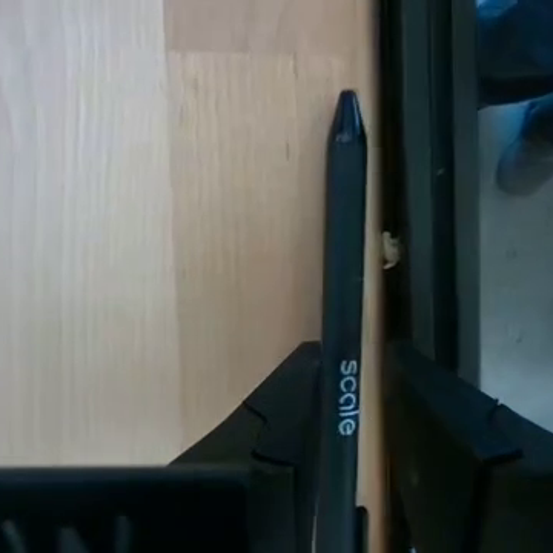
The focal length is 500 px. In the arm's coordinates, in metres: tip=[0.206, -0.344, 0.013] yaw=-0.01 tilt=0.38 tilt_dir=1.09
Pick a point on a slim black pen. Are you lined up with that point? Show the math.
Slim black pen: pixel (343, 261)
Spot straight below the gripper: (338, 362)
Error right in the image ≈ 0.001 m
Error up in the image ≈ 0.024 m
Image right, in the arm's axes = (cos(yaw), sin(yaw)) = (cos(-0.01), sin(-0.01)) = (1.000, -0.010)
Image up, in the arm's axes = (-sin(yaw), cos(yaw)) = (0.010, 1.000)
Move = error right × image right + error up × image up = 0.001 × (1.000, -0.010) + 0.024 × (0.010, 1.000) = (0.001, 0.024) m
New position = tip + move = (0.206, -0.344) + (0.001, 0.024) = (0.207, -0.320) m
Length of the move = √(0.001² + 0.024²) = 0.024 m
Lined up (within 0.02 m)? 0.024 ≥ 0.02, so no
